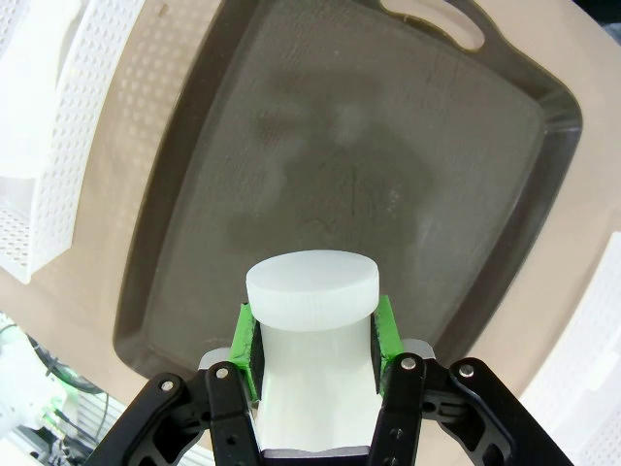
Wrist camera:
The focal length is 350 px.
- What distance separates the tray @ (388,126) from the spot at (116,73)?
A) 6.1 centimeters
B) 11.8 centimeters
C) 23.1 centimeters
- C
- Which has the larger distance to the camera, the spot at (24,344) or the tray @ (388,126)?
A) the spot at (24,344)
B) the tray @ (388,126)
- A
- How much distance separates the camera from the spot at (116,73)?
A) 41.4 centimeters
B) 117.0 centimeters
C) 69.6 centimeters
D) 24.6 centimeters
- D
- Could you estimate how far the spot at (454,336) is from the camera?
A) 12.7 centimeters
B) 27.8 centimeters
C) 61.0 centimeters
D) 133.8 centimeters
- B
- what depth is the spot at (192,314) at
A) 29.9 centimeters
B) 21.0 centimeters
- A
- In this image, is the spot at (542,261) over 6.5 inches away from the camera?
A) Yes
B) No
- A
